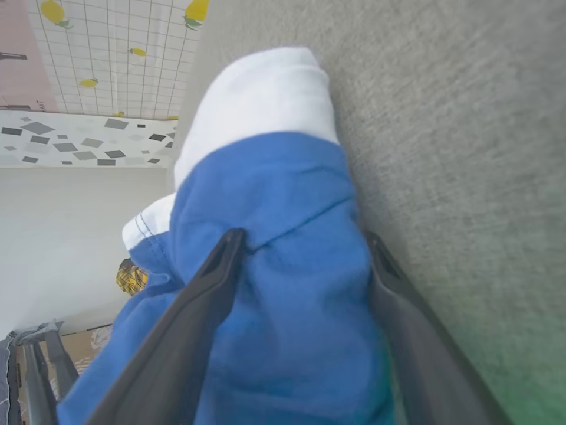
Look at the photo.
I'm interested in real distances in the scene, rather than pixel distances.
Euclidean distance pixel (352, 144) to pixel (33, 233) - 7 feet.
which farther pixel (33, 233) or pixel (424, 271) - Pixel (33, 233).
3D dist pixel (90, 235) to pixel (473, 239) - 7 feet.
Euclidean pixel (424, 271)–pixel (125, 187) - 7 feet.
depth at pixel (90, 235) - 6 feet.
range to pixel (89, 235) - 6 feet.
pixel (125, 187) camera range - 6 feet.
